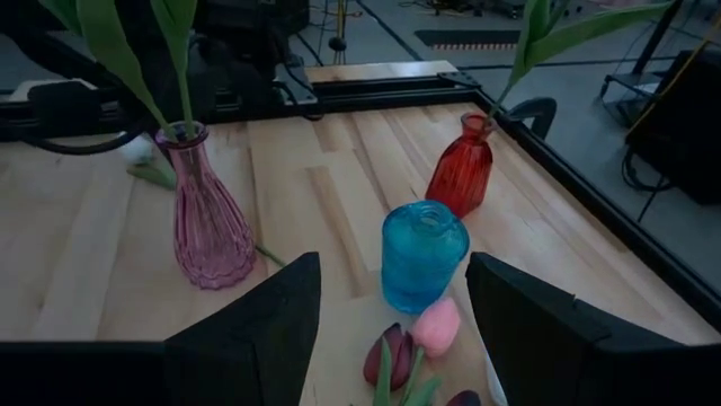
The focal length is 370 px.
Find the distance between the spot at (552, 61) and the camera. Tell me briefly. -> The spot at (552, 61) lies at roughly 3123 mm from the camera.
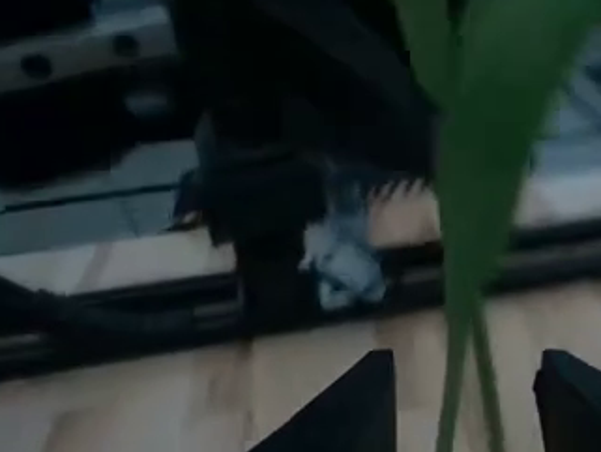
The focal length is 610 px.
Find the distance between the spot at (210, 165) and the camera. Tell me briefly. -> The spot at (210, 165) lies at roughly 413 mm from the camera.
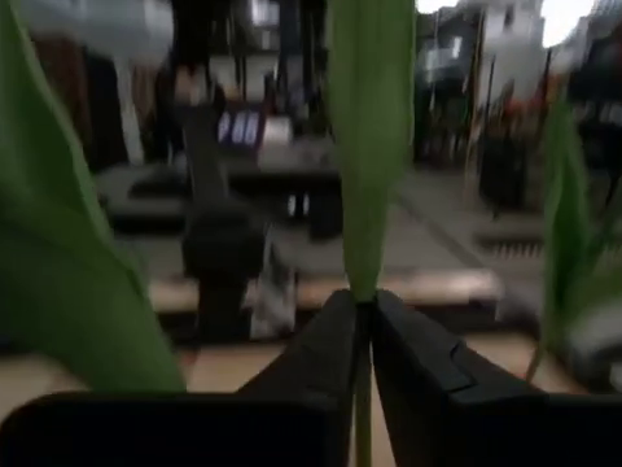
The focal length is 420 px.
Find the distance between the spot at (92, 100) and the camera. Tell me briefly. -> The spot at (92, 100) lies at roughly 4331 mm from the camera.
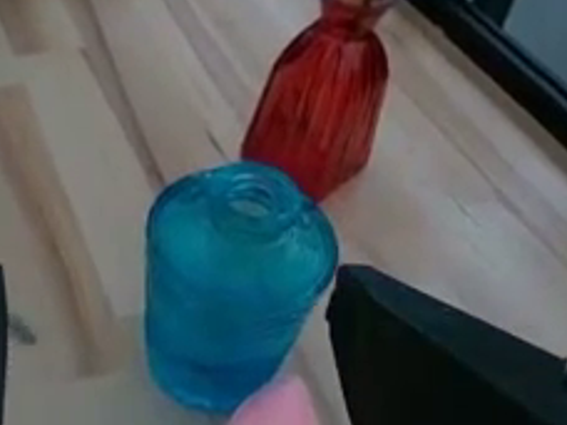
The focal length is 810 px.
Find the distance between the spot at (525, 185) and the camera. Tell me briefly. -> The spot at (525, 185) lies at roughly 480 mm from the camera.
